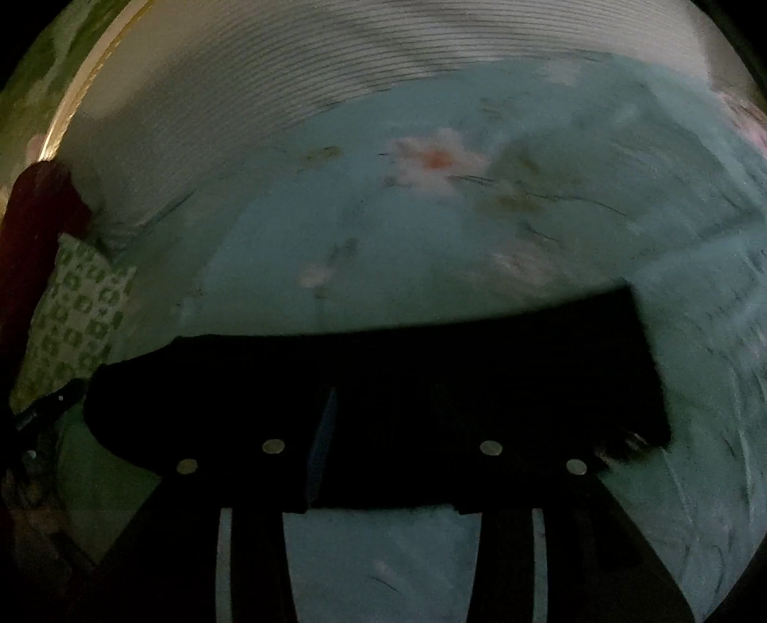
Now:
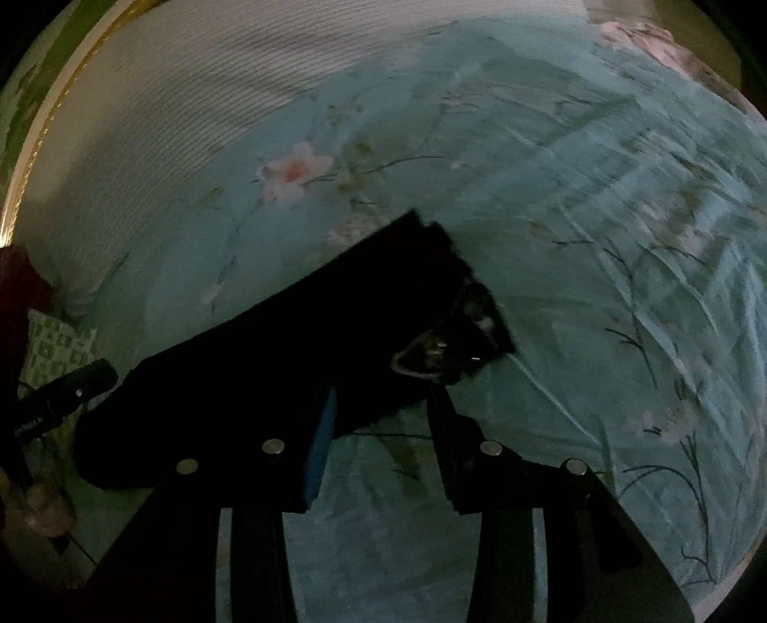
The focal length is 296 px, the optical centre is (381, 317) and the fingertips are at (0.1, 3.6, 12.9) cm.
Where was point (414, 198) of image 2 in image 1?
[596, 251]
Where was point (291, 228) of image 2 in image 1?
[437, 228]
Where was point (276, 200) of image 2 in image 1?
[414, 186]
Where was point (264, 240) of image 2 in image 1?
[399, 231]
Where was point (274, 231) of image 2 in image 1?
[414, 223]
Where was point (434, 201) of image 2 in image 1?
[618, 265]
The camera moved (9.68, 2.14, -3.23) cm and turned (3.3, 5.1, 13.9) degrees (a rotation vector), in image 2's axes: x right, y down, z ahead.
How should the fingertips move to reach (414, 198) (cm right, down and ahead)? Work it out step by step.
Match in image 1: (596, 251)
Lens distortion: too large to triangulate
Depth by eye ≈ 21.4 cm
Right of the camera ≈ 2.6 cm
Down from the camera ≈ -9.2 cm
Offset = (right, down, depth) - fingertips = (2.6, -9.2, 21.4) - (0.1, 3.6, 12.9) = (2.5, -12.8, 8.5) cm
Would the fingertips close on that exact spot? no
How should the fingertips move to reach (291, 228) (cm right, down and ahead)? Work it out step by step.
Match in image 1: (437, 228)
Lens distortion: too large to triangulate
Depth by eye ≈ 26.6 cm
Right of the camera ≈ -8.7 cm
Down from the camera ≈ -8.5 cm
Offset = (right, down, depth) - fingertips = (-8.7, -8.5, 26.6) - (0.1, 3.6, 12.9) = (-8.8, -12.1, 13.7) cm
Would the fingertips close on that exact spot? no
